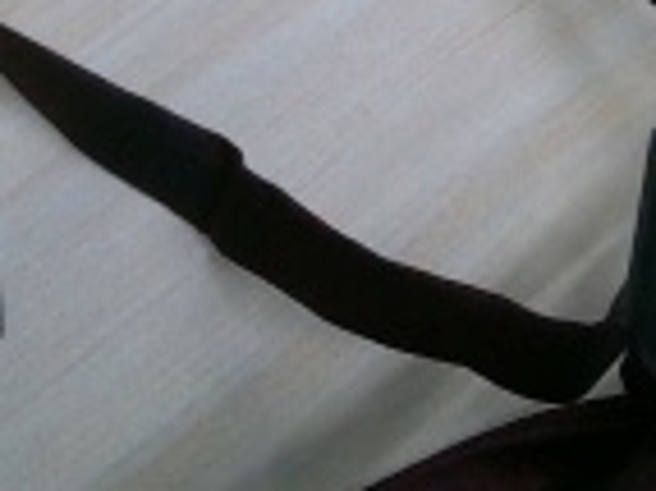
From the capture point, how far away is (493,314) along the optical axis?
0.494 ft

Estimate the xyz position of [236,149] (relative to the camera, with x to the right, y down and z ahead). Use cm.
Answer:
(-1.5, -1.5, 15.4)

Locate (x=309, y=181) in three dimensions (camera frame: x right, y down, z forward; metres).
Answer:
(-0.003, -0.011, 0.162)

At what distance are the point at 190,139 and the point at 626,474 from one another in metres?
0.077

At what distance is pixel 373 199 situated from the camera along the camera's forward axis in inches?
6.40

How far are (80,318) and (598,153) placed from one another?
3.53 inches

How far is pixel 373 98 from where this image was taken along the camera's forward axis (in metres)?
0.170

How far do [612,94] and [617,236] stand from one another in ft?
0.089

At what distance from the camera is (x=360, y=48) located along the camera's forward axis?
0.569 feet

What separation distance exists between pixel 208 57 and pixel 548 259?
2.56 inches

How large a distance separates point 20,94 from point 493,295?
82 millimetres

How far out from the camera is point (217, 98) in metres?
0.166

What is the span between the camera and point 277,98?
167 millimetres

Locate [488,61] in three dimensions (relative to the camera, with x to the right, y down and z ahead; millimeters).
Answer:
(28, -32, 176)

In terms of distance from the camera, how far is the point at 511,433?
0.481 feet

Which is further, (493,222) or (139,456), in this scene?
(493,222)

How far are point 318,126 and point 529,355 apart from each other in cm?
4.9

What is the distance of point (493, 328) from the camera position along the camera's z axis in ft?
0.495

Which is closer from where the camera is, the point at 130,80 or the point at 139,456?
the point at 139,456

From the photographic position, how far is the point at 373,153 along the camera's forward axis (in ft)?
0.544
